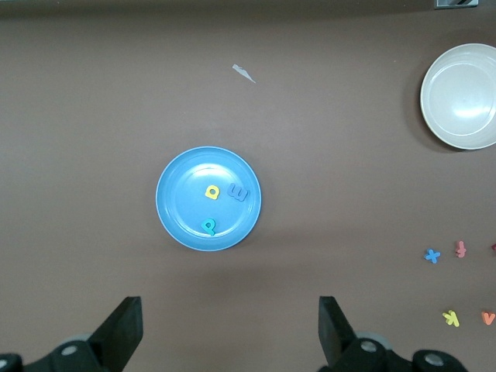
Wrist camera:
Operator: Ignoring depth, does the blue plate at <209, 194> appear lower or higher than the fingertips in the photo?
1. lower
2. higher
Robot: 2
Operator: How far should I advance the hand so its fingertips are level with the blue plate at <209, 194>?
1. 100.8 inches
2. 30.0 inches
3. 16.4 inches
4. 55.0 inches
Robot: 3
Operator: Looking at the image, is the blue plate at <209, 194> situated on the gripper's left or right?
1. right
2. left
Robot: 2
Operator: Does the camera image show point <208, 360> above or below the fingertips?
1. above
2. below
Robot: 2
